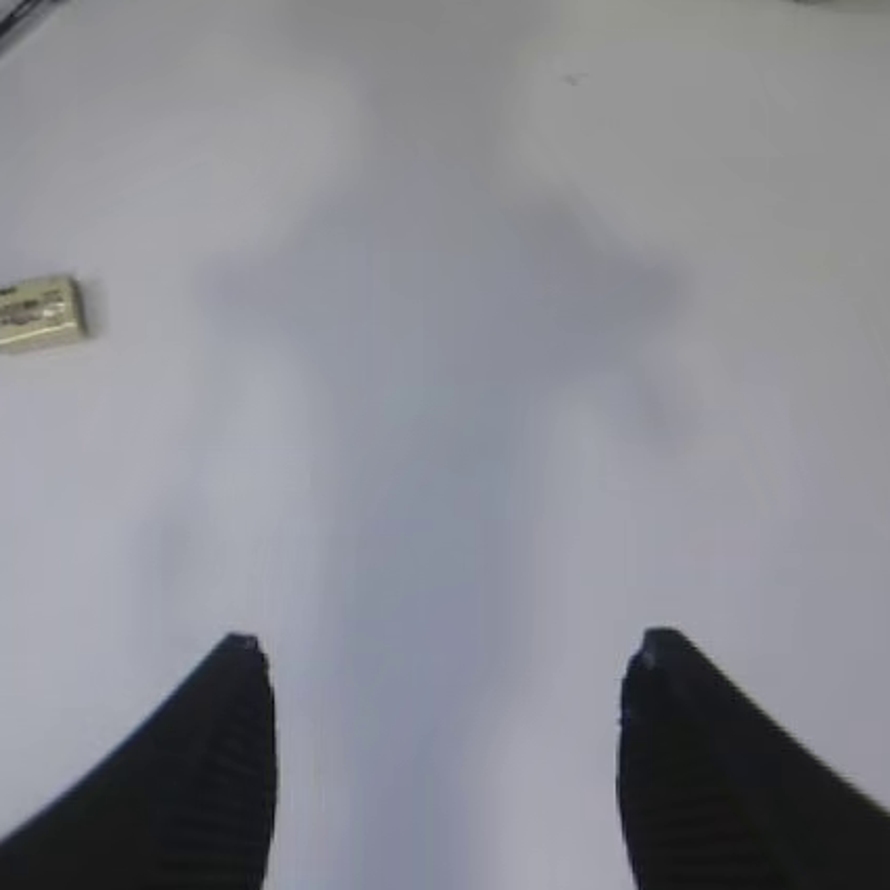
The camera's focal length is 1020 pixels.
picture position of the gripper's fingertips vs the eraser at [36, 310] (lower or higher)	Lower.
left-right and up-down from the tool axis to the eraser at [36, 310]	Left by 5.5in; down by 1.4in.
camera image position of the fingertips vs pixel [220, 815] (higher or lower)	Higher.
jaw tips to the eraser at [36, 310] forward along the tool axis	10.2in.
